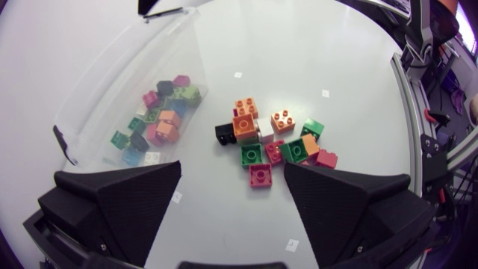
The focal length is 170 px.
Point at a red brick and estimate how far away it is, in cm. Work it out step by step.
Location: (261, 177)
Edges: (249, 176), (271, 174)
Size in pixels = √((271 - 249)² + (176 - 174)²) = 22 px
Real size ≈ 3.2 cm
Depth = focal length · real size / size in pixels = 170 · 3.2 / 22 = 24.7 cm
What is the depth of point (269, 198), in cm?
23.0
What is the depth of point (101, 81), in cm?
25.5
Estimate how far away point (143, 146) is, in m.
0.22
